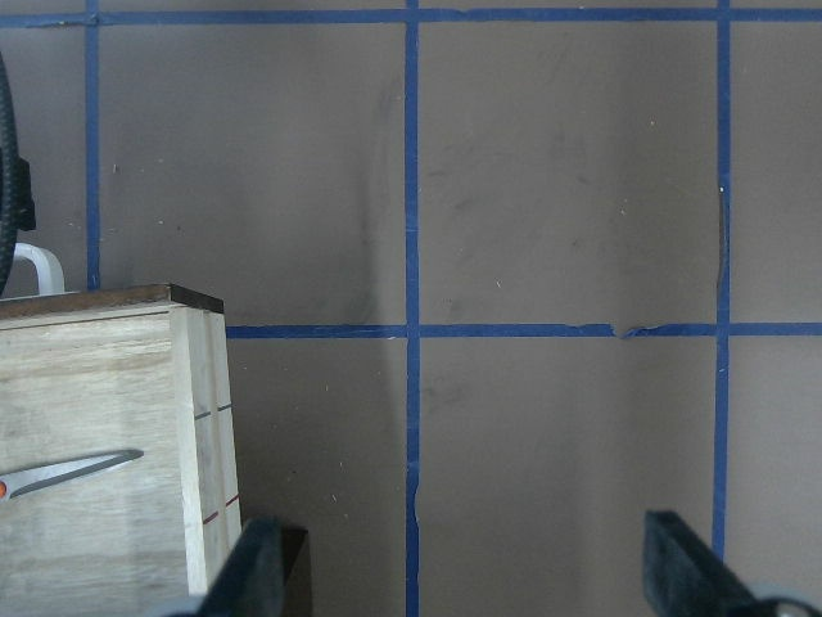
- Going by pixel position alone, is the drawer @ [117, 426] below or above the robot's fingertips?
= above
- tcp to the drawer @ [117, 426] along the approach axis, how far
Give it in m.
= 0.178
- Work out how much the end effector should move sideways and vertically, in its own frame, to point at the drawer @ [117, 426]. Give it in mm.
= left 184; down 27
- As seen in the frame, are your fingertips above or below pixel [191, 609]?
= above
